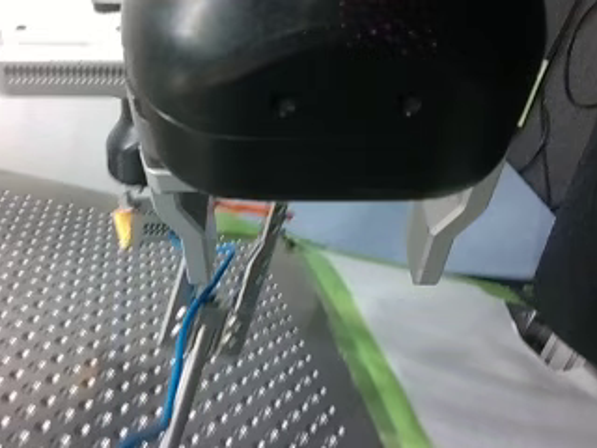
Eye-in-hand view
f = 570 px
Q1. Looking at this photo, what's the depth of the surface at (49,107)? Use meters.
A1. 0.994 m.

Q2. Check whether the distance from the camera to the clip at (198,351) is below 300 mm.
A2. Yes.

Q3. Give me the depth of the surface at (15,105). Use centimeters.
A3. 97.8 cm.

